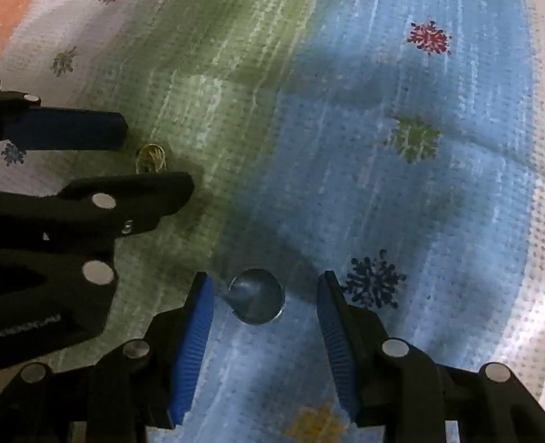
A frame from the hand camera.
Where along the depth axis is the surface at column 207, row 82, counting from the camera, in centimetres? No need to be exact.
The depth is 15 centimetres.
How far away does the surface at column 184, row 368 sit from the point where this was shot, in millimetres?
80 millimetres, roughly.
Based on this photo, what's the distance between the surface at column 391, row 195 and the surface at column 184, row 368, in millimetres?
That's roughly 94 millimetres.
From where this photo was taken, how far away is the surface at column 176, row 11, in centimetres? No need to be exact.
That's 16 centimetres.
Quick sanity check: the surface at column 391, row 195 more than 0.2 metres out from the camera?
nope
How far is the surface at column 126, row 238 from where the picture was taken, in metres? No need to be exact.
It's roughly 0.14 metres from the lens.
